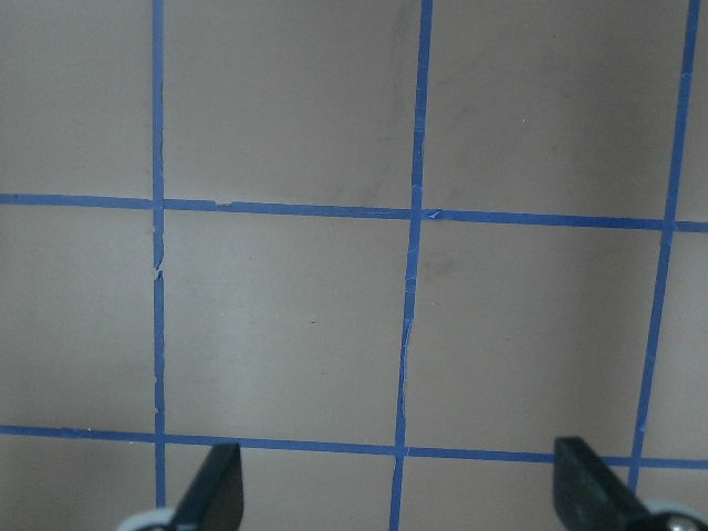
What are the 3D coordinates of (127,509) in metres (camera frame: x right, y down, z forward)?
(-0.237, 0.252, 0.532)

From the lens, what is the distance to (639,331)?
495 mm

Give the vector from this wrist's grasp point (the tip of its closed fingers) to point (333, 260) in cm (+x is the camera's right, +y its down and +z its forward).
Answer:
(-3.3, -6.4, 33.1)

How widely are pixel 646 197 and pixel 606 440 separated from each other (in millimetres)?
242

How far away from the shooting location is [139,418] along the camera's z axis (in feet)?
1.70

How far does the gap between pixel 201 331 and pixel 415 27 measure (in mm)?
348

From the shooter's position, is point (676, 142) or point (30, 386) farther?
point (30, 386)

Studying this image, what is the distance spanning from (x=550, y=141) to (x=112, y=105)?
40.5 cm

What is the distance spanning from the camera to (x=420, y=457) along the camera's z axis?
51.8cm

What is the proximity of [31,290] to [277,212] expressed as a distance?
25.4 cm

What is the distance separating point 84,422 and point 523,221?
1.568 feet

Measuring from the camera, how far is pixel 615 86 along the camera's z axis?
18.22 inches

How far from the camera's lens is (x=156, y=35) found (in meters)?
0.47

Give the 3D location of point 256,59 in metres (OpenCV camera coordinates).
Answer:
(-0.090, -0.189, 0.466)

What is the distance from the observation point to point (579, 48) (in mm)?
459

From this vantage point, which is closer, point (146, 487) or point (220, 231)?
point (220, 231)

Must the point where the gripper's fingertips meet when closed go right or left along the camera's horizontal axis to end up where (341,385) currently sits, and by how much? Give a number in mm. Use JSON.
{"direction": "left", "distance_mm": 26}

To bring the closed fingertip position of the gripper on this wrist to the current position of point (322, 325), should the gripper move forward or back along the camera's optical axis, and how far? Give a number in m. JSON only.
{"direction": "forward", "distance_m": 0.340}

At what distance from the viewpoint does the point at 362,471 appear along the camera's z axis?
1.712 feet

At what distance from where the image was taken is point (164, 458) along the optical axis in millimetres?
523

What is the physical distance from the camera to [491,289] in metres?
0.49

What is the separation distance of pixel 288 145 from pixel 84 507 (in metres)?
0.43

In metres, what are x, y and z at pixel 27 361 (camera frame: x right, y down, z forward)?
(-0.328, 0.094, 0.511)

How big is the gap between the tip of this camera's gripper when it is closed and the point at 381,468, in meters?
0.39
